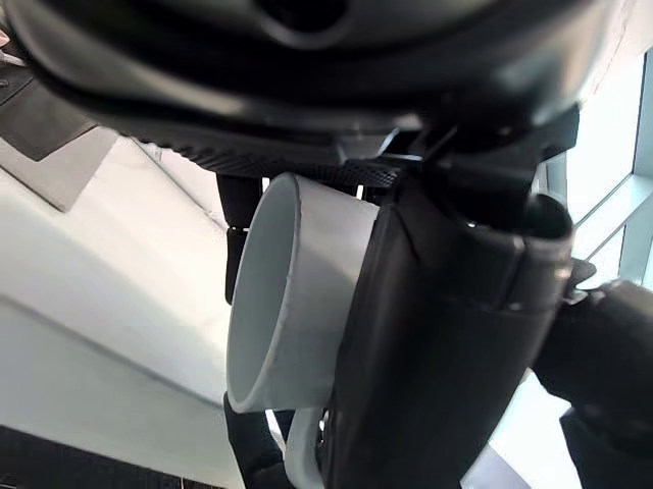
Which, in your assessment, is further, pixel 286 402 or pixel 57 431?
pixel 57 431

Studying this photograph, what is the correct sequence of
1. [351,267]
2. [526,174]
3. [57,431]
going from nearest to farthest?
[526,174] → [351,267] → [57,431]

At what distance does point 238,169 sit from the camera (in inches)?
4.20

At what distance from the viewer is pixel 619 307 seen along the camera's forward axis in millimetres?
150

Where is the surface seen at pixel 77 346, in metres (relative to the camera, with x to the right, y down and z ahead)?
(-0.089, 0.031, 0.104)

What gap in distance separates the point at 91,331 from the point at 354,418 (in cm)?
9.8

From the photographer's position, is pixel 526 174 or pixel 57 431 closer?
pixel 526 174

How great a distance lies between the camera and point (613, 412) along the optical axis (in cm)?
14.0

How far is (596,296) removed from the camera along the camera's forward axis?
15.8 cm

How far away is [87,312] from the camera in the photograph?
0.113 meters

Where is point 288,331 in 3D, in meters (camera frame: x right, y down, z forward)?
(-0.013, 0.019, 0.076)

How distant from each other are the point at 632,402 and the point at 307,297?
161 millimetres

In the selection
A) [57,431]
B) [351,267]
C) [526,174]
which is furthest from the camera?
[57,431]

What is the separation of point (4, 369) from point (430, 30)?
153 millimetres

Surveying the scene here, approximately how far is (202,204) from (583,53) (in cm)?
61.0

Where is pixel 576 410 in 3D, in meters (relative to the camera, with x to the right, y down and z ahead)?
(0.120, 0.078, 0.156)

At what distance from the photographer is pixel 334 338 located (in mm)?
79

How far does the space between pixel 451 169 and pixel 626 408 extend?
160 millimetres

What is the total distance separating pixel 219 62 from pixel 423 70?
2.8cm

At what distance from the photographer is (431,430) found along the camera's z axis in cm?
6.1

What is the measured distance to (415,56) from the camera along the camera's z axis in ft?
0.136

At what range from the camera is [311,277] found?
0.078m
